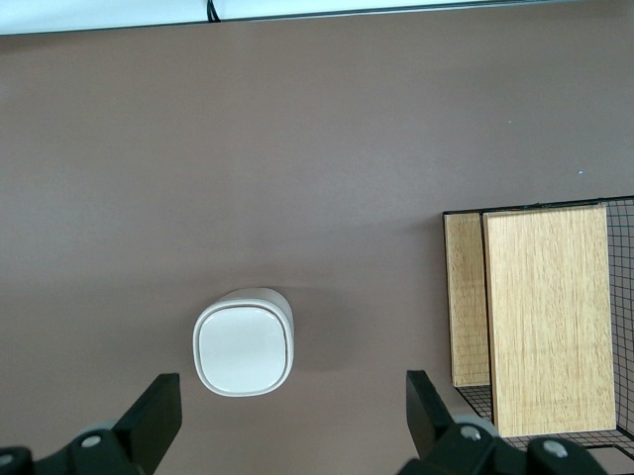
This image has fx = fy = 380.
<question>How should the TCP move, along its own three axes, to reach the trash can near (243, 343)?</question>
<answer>Left by 95 mm; down by 131 mm; forward by 335 mm</answer>
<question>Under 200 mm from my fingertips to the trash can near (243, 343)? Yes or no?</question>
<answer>No</answer>
